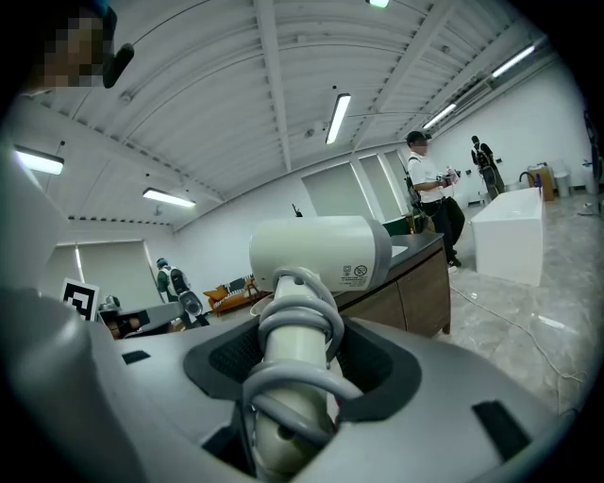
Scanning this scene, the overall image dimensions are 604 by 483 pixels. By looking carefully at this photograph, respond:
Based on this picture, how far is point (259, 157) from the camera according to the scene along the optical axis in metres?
2.592

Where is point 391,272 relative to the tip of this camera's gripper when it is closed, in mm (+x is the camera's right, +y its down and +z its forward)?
(403, 76, 465)

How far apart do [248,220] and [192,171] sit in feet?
5.774

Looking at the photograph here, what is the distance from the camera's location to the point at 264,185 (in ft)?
11.574

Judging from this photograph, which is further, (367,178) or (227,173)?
(367,178)

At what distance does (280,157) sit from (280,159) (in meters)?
0.114

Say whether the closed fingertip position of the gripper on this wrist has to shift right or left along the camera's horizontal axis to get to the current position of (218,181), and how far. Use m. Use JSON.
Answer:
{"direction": "left", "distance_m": 1.830}

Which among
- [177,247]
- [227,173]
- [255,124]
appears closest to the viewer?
[255,124]

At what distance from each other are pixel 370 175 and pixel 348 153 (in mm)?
933

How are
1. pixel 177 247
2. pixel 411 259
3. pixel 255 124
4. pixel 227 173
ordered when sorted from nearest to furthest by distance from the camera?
pixel 411 259 < pixel 255 124 < pixel 227 173 < pixel 177 247

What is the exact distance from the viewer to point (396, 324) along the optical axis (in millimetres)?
609

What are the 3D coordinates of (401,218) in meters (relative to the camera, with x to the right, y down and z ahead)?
(2.536, -0.642, 3.199)

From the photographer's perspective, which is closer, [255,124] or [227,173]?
[255,124]

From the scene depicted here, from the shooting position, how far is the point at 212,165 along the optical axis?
2152 mm

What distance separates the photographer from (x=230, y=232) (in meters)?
3.460

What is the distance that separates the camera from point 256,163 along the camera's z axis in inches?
109.12

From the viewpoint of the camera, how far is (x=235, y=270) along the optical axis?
348.2cm

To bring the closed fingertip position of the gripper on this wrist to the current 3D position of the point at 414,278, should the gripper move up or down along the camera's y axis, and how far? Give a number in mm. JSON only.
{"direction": "down", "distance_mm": 123}

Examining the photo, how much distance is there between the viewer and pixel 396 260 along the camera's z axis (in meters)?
0.604

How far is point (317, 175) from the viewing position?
3652mm

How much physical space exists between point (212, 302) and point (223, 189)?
2760 mm

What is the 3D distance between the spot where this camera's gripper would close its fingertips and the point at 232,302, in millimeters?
3524

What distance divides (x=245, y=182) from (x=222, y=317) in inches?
132.11

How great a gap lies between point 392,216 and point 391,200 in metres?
0.500

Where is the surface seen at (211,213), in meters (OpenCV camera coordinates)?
(-2.435, -0.799, 3.411)

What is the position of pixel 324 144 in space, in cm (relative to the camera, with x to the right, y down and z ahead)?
(52.8, -241.5, 306.0)
